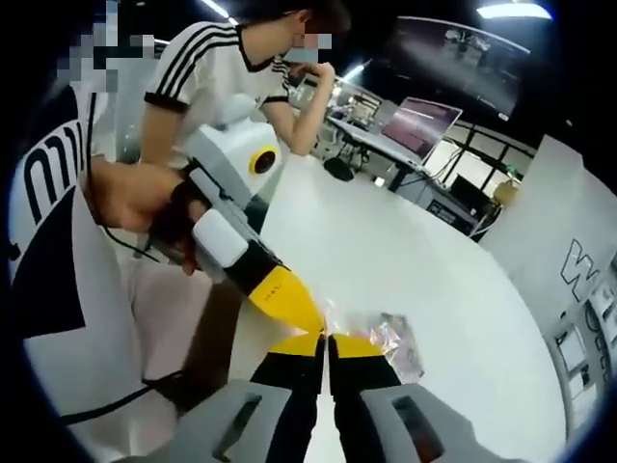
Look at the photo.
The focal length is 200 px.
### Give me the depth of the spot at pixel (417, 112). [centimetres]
58.1 cm

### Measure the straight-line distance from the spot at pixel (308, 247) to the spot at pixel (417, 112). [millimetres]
699 mm

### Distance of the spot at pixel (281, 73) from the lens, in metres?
0.421 m

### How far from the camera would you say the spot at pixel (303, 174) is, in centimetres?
42.0 cm

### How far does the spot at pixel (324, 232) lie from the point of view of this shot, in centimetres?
27.9 cm

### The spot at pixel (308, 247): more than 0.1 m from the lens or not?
yes

